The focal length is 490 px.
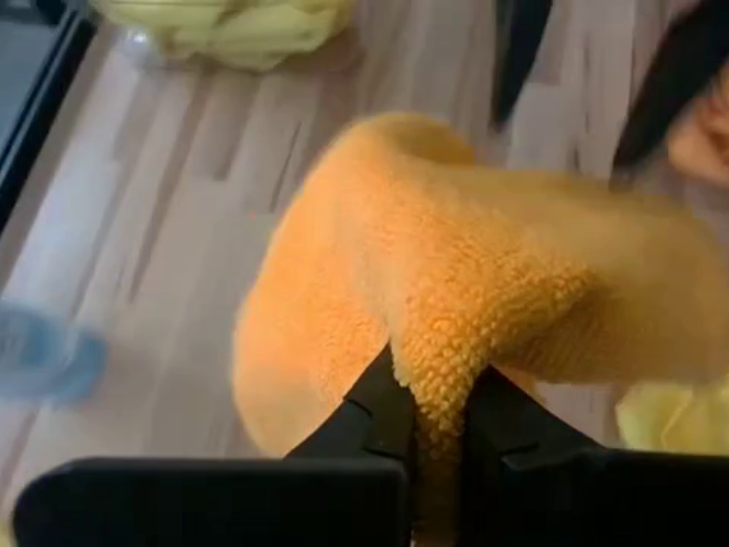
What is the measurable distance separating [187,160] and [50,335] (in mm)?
179

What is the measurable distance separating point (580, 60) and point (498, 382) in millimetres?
416

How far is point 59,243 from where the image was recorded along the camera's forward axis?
415mm

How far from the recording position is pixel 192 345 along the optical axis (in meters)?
0.372

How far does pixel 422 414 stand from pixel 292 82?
415mm

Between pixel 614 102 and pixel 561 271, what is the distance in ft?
1.196

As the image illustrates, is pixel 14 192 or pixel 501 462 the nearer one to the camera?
pixel 501 462

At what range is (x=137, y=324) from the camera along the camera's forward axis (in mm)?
383

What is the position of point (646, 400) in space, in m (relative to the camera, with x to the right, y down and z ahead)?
(0.172, 0.077, 0.292)

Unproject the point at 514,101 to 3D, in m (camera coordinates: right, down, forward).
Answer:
(0.044, -0.051, 0.144)

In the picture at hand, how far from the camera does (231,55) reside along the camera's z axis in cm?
43.3

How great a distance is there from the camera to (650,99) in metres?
0.139

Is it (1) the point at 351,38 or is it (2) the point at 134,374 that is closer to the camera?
(2) the point at 134,374

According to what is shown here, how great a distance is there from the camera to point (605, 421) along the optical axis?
31.9 cm

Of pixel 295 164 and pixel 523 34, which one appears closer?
pixel 523 34

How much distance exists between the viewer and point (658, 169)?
1.210ft

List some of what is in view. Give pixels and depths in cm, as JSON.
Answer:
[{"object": "orange towel", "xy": [441, 379], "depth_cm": 8.0}]

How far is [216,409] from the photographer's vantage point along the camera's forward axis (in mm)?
355
